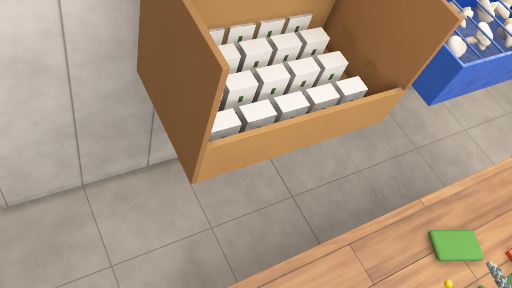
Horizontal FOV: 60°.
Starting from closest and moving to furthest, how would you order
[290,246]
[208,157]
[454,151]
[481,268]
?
[208,157] → [481,268] → [290,246] → [454,151]

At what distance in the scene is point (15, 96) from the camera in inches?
53.61

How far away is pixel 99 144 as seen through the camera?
5.822 ft

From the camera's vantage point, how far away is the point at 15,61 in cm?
125.6

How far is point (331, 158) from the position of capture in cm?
240.9

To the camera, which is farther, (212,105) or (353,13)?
(353,13)

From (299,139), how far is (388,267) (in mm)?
460

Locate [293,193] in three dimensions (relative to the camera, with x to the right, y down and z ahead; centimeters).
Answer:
(18.8, 24.9, 222.1)

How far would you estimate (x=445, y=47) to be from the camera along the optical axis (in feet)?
5.188

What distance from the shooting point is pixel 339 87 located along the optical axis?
1.428 meters

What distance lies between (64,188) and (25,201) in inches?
6.22

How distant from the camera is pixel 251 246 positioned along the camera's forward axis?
6.578 feet

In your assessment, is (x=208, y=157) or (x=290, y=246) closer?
(x=208, y=157)

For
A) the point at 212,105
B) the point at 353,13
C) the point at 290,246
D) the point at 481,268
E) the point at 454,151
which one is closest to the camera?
the point at 212,105

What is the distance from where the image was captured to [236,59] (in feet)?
4.582

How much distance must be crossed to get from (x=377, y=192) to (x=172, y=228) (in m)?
1.099

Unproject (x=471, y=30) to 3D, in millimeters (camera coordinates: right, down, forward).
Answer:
(1014, -534, 2082)

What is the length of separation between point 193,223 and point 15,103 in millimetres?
912

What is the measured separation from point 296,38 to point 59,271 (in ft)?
4.188

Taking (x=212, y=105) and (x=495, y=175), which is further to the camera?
(x=495, y=175)

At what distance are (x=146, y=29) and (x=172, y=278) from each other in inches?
41.86

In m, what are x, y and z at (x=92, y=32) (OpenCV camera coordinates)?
(-0.481, -0.328, 1.300)

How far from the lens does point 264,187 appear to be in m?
2.198
